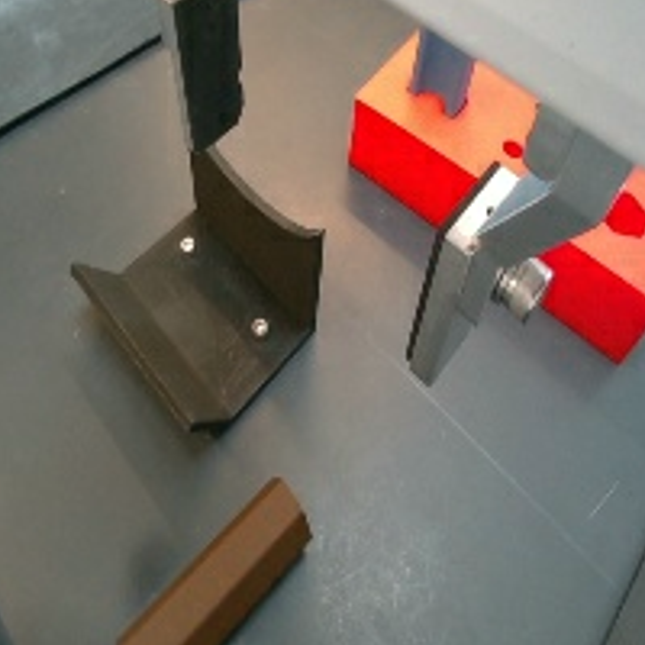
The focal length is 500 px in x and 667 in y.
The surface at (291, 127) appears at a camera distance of 436 millimetres.
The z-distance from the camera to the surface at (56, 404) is 303 millimetres.
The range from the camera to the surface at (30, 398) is 304 millimetres.
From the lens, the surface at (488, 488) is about 304 millimetres away.
